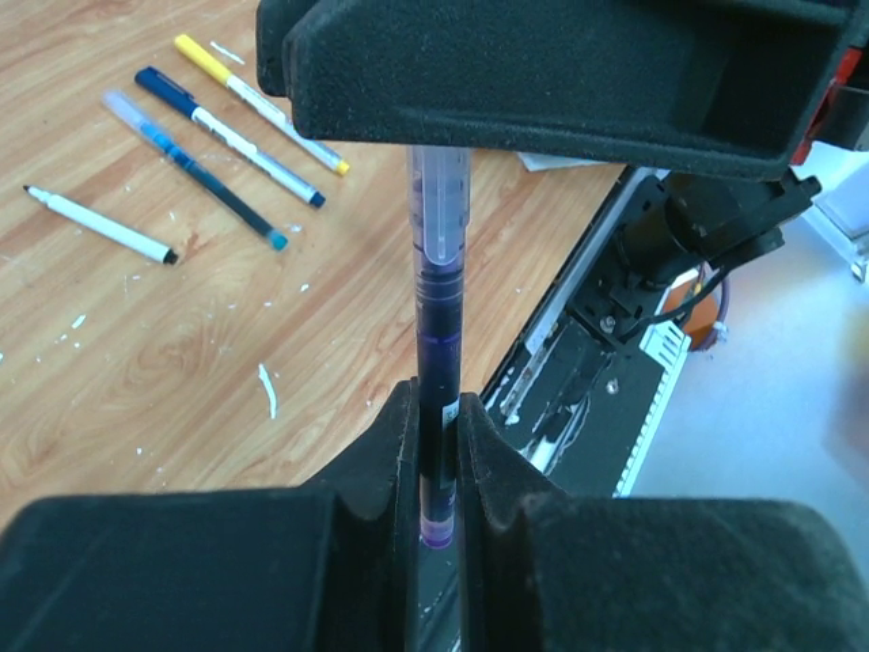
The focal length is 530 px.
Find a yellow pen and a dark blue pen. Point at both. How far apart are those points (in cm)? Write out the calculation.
Yellow pen: at (185, 44), depth: about 35.6 cm
Dark blue pen: at (116, 101), depth: about 33.0 cm
Offset in the image plane: about 5.9 cm
Depth offset = 35.6 - 33.0 = 2.6 cm
Distance = sqrt(offset in the image plane^2 + depth offset^2) = sqrt(5.9^2 + 2.6^2) = 6.4 cm
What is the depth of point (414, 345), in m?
0.363
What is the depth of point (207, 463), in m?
0.288
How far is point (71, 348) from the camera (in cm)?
28.0
